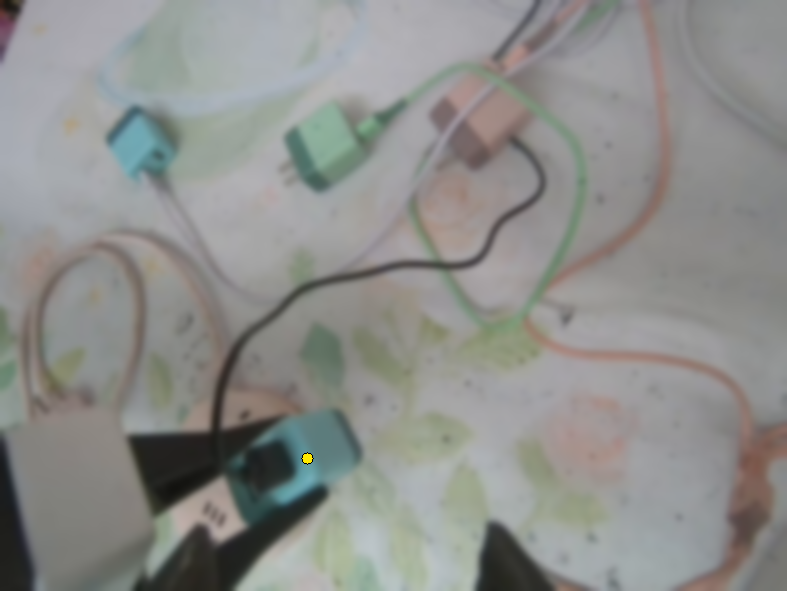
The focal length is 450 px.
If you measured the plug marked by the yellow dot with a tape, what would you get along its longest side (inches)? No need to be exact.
2 in.
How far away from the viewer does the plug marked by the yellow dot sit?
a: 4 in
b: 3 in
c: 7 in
c: 7 in
